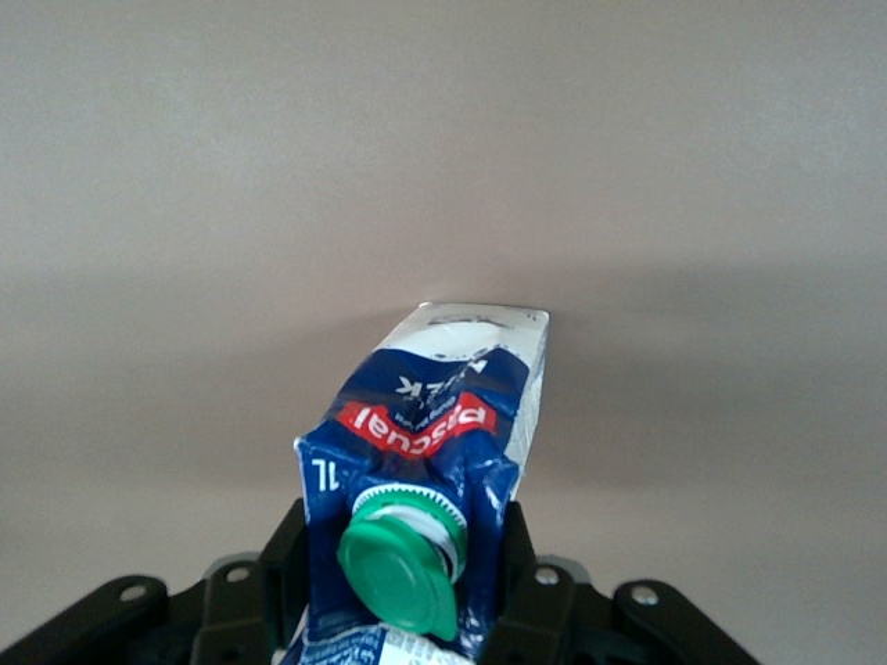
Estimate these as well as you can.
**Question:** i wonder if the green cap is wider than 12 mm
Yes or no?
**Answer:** yes

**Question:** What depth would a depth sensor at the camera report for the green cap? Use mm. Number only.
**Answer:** 124

